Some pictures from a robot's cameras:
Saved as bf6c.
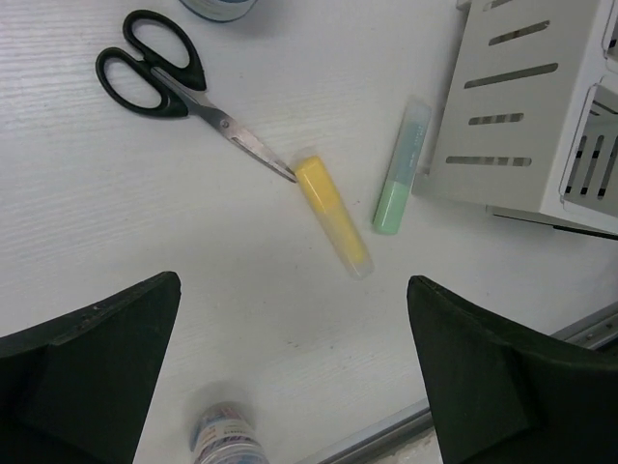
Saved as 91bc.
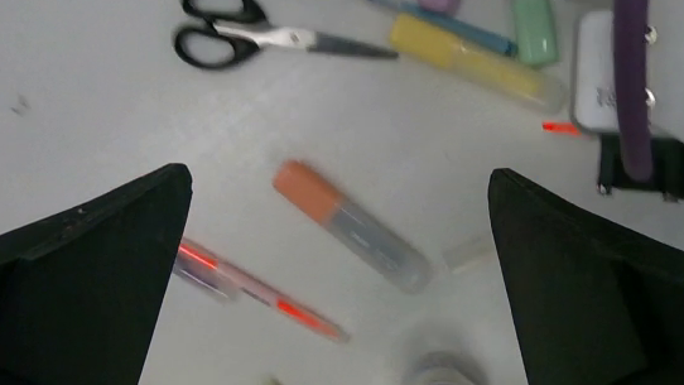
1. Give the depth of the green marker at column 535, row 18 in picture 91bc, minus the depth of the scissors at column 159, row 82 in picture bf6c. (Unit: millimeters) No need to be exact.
59
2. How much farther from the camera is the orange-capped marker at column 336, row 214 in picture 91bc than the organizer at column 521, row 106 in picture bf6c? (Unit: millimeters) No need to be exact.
63
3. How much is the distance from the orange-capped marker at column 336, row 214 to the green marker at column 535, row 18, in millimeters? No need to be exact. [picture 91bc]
178
